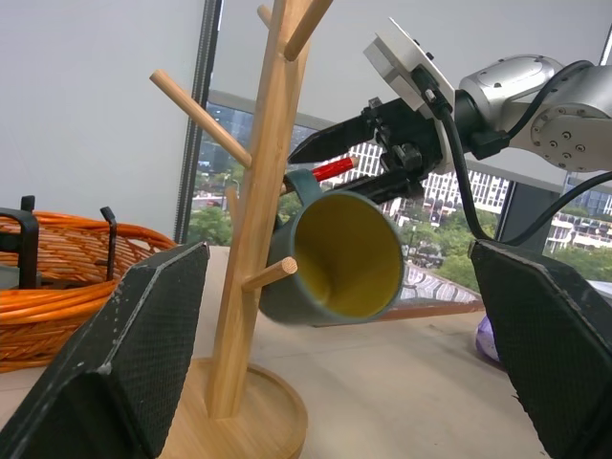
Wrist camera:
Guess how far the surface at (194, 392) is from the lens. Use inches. around 10.6 inches
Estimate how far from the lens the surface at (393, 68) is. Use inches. around 9.0 inches
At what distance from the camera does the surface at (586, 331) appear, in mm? around 61 millimetres
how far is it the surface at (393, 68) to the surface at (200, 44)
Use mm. around 575 millimetres
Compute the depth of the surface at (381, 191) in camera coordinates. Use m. around 0.283 metres
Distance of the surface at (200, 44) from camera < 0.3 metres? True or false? false
